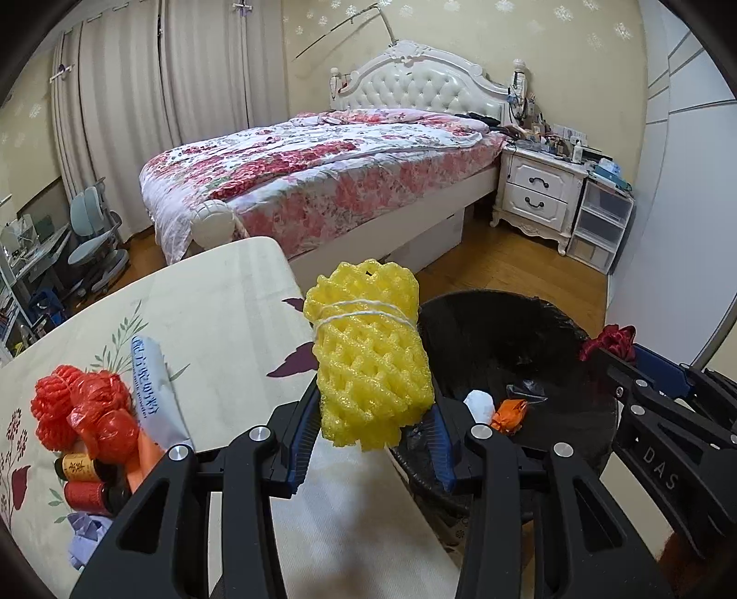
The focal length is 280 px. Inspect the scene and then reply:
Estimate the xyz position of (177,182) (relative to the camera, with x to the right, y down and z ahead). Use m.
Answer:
(-0.652, -0.432, 0.722)

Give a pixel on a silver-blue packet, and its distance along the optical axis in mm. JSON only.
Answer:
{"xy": [154, 387], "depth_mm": 142}

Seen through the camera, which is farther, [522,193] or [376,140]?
[522,193]

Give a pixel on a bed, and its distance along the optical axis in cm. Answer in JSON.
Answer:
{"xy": [322, 161], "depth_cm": 68.2}

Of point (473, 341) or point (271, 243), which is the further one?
point (473, 341)

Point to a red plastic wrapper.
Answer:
(103, 415)

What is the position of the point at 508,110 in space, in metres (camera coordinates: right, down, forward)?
(0.958, -1.375, 1.420)

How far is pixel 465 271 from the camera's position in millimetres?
1338

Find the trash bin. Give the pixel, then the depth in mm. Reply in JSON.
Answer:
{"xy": [460, 323], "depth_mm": 343}

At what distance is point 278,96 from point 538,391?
3.410 metres

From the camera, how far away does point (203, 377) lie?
0.586 feet

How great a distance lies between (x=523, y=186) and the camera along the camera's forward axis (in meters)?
1.391

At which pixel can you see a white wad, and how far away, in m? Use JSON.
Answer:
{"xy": [479, 406], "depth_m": 0.316}

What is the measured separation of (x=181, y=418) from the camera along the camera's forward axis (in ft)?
0.478

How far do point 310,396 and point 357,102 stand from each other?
2.857m

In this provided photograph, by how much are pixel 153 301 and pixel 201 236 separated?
0.857 ft

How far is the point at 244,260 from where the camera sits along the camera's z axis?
29.6 centimetres

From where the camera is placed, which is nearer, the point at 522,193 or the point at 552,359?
the point at 552,359

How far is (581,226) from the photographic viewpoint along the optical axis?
129.5 centimetres

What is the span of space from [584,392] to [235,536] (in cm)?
36.2

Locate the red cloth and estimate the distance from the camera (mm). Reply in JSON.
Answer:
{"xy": [608, 341], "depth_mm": 126}

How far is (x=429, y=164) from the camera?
3.078 feet

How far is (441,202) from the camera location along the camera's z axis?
1.135 metres
